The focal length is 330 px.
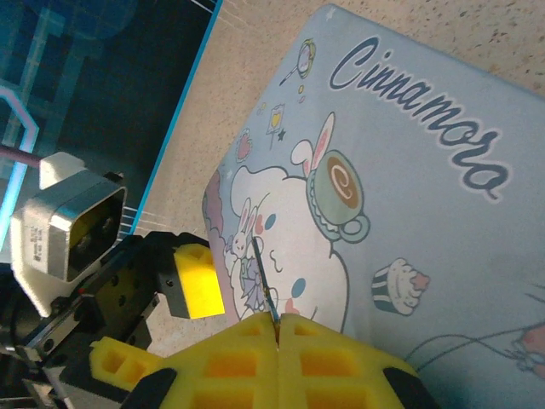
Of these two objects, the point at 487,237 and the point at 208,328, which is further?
the point at 208,328

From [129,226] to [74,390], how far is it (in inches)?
24.90

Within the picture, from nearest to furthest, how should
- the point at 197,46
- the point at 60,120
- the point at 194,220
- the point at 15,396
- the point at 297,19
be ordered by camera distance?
the point at 15,396, the point at 297,19, the point at 194,220, the point at 60,120, the point at 197,46

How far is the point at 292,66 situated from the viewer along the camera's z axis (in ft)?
0.52

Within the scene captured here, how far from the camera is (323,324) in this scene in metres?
0.10

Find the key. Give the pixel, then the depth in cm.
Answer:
(264, 277), 13.1 cm

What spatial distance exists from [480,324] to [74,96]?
71.0 centimetres

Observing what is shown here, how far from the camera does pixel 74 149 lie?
2.070 feet

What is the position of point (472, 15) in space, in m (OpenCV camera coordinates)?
(0.106, -0.102, 0.175)

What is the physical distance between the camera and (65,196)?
15.0cm

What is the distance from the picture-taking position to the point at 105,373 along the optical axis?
14.4 cm

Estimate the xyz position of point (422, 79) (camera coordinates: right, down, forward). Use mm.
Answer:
(43, -37, 96)

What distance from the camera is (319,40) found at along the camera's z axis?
146mm

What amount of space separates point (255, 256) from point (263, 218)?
16 millimetres

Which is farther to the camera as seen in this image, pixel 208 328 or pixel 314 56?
pixel 208 328

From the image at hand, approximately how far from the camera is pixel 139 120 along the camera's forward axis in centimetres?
66.8

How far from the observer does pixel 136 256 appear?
0.21m

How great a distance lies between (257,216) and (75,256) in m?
0.09
